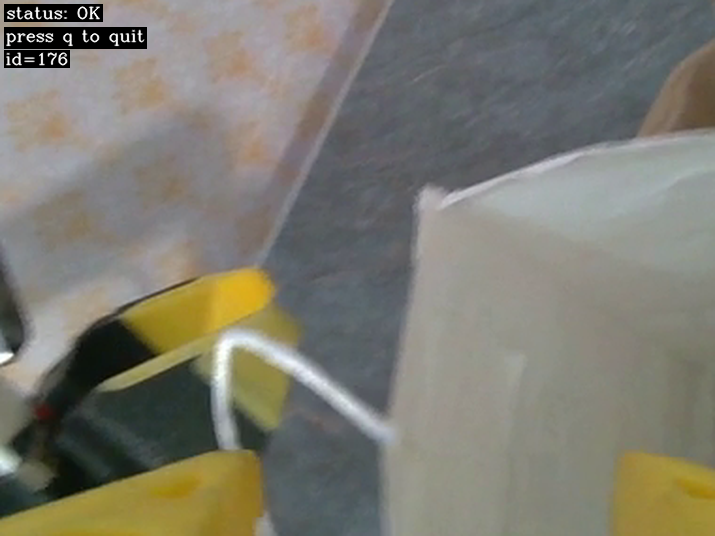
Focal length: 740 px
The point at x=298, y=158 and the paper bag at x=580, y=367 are 60 centimeters apart.
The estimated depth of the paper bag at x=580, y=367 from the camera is 26 centimeters.
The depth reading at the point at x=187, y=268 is 79 centimeters.
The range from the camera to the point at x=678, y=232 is 22 centimeters.
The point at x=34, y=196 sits 68 centimeters from the camera.
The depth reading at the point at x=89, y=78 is 68 centimeters.
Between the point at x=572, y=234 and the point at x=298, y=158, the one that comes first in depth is the point at x=572, y=234.
